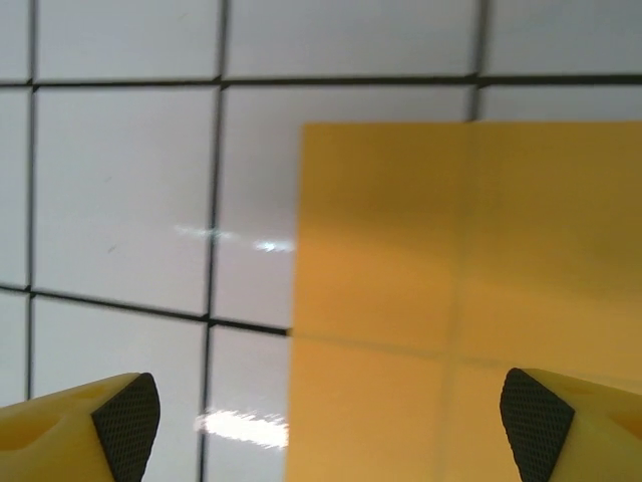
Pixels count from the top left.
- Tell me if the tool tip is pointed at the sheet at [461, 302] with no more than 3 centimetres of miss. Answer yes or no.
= No.
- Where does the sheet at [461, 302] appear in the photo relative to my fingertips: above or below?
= Above.
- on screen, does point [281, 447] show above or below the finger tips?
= Below.
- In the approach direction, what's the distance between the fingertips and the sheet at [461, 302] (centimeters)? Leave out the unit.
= 5.2
